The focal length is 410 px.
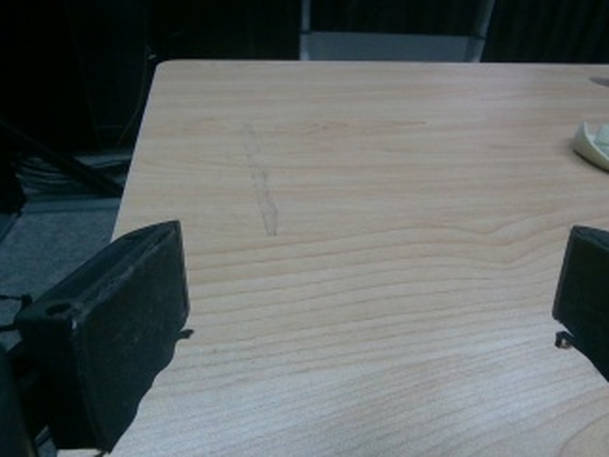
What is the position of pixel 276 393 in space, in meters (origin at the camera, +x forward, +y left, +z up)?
(0.150, 0.010, -0.060)

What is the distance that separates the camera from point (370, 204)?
25.1 centimetres

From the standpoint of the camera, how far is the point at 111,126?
1262 mm

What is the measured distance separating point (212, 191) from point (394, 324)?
14.1cm

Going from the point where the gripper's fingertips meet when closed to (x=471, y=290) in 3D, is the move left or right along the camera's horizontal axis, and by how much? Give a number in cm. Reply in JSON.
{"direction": "right", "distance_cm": 6.2}

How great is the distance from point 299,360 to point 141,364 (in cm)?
9.5

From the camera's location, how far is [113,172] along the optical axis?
4.135 ft

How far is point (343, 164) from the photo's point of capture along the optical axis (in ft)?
0.959

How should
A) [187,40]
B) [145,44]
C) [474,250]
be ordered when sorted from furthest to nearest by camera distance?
[187,40]
[145,44]
[474,250]

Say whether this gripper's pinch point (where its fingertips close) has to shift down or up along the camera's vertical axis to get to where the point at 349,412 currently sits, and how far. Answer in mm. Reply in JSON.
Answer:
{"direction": "down", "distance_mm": 58}

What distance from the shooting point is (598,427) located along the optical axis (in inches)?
5.50

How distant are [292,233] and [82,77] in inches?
47.27

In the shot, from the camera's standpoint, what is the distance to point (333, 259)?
21.0cm

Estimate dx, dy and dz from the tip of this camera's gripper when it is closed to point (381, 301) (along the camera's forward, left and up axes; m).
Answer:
(0.076, -0.017, -0.027)

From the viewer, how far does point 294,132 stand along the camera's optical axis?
1.092 feet

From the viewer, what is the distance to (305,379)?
6.09 inches

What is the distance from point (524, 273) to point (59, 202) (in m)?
1.258

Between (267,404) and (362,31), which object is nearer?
(267,404)

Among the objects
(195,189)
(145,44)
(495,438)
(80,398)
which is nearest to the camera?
(80,398)

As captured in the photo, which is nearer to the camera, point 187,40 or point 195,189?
point 195,189

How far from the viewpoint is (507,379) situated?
155mm

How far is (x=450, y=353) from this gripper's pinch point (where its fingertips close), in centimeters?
8.1

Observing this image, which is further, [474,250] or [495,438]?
[474,250]

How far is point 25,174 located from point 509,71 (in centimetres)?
123.0

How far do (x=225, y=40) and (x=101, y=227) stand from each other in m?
0.681

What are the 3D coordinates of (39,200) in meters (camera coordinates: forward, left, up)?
(1.180, 0.731, 0.076)

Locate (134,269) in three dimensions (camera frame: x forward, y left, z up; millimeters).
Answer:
(74, 29, -7)
